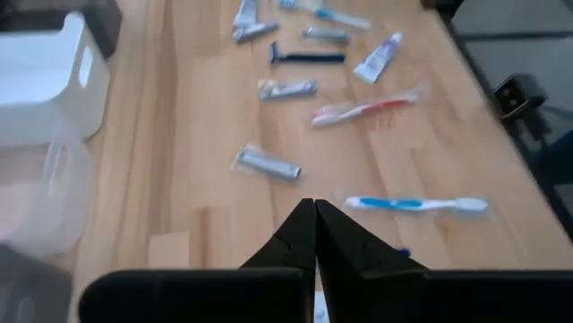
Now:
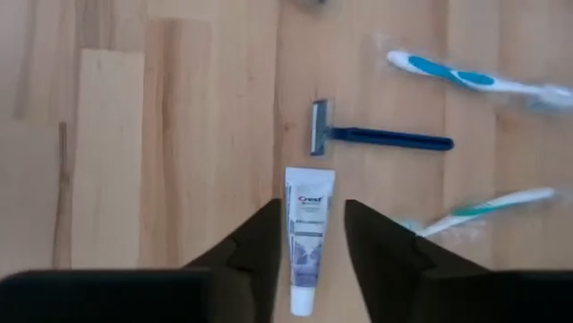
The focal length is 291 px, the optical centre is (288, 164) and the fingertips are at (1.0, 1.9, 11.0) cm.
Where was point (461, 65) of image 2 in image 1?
[398, 197]
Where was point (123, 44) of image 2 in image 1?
[176, 227]
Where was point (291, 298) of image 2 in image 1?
out of view
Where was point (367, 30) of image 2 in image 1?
[329, 189]
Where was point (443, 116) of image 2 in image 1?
[397, 232]
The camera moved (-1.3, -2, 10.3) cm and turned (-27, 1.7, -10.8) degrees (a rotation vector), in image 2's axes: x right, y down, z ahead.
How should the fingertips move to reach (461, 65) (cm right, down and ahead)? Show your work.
Match in image 1: (398, 197)
Lens distortion: small
Without the rotation = (398, 197) rotated by (27, -1.7, 10.8) degrees = (398, 77)
Shift in x = 398 − 461 = -63 px
Pixels from centre = 398 − 288 = 110 px
Depth = (focal length × move right − pixels from centre × move ahead) / shift = (291 × (-1.3) − 110 × 10.3) / (-63) = (-378.3 − 1133) / (-63) = -1511.3 / (-63) = 24.0 cm
Right of the camera ≈ 14.4 cm
Down from the camera ≈ -8.3 cm
Offset = (right, down, depth) − fingertips = (14.4, -8.3, 24.0) − (1.0, 1.9, 11.0) = (13.4, -10.2, 13.0) cm
Is that point where the fingertips would close? no
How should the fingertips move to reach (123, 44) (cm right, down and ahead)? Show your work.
Match in image 1: (176, 227)
Lens distortion: small
Without the rotation = (176, 227) rotated by (27, -1.7, 10.8) degrees = (166, 64)
Shift in x = 166 − 123 = 43 px
Pixels from centre = 166 − 288 = -122 px
Depth = (focal length × move right − pixels from centre × move ahead) / shift = (291 × (-1.3) − (-122) × 10.3) / 43 = (-378.3 − (-1256.6)) / 43 = 878.3 / 43 = 20.4 cm
Right of the camera ≈ -11.7 cm
Down from the camera ≈ -8.5 cm
Offset = (right, down, depth) − fingertips = (-11.7, -8.5, 20.4) − (1.0, 1.9, 11.0) = (-12.7, -10.4, 9.4) cm
Is that point where the fingertips would close? no
